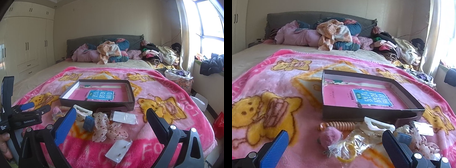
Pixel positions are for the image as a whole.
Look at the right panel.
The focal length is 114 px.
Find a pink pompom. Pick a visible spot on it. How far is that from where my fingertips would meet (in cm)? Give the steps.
Where the fingertips would meet: pixel (334, 129), depth: about 13.1 cm
Pink pompom: pixel (330, 136), depth: about 17.2 cm
Forward = object depth - fingertip depth = 17.2 - 13.1 = 4.1 cm
Right of the fingertips: about -0.6 cm
Down from the fingertips: about 2.2 cm
Total distance = sqrt(forward^2 + right^2 + down^2) = sqrt(4.1^2 + (-0.6)^2 + 2.2^2) = 4.7 cm
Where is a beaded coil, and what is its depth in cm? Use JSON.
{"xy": [340, 125], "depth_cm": 21.8}
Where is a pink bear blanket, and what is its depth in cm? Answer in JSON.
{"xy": [251, 112], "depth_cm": 22.2}
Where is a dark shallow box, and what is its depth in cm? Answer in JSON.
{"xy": [364, 115], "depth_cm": 23.5}
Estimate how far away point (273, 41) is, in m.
1.424
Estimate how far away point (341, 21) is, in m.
1.278
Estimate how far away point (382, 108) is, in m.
0.303
